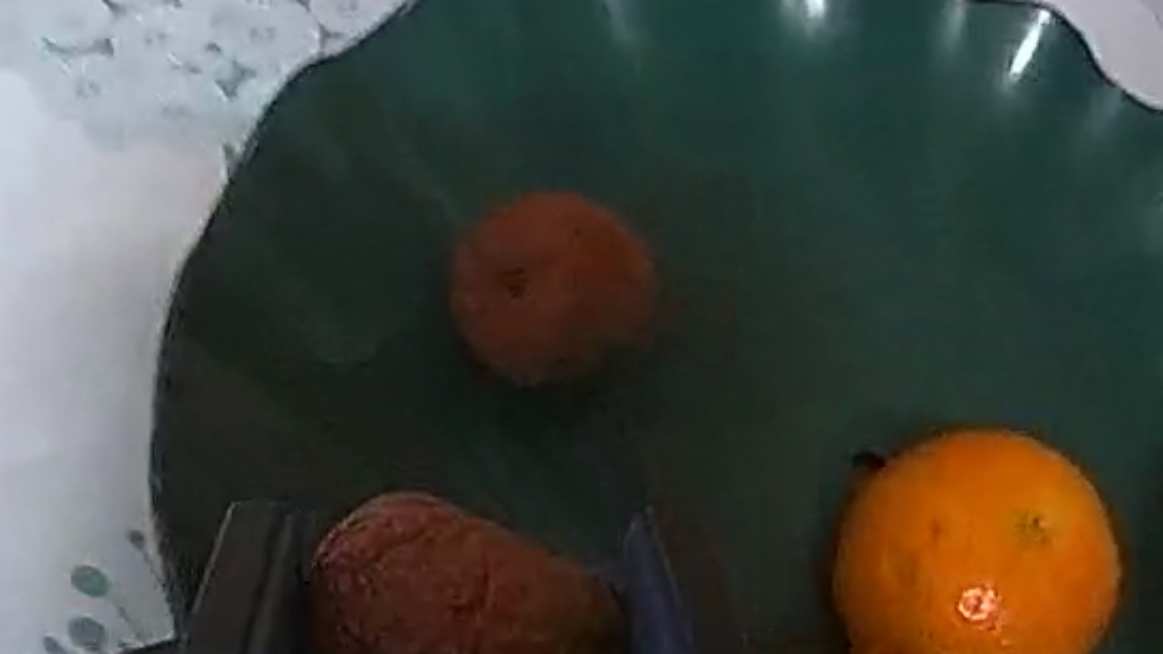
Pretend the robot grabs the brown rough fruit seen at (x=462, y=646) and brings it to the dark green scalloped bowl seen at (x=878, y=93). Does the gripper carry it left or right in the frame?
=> Right
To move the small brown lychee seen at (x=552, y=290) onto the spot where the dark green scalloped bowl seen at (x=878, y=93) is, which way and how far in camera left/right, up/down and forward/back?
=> 75 mm to the right / 37 mm up / 62 mm forward
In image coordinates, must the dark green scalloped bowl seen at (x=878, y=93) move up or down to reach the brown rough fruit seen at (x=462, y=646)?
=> Down
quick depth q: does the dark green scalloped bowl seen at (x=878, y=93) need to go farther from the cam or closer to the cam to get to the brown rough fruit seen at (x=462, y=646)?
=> Closer
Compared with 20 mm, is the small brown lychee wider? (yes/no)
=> Yes
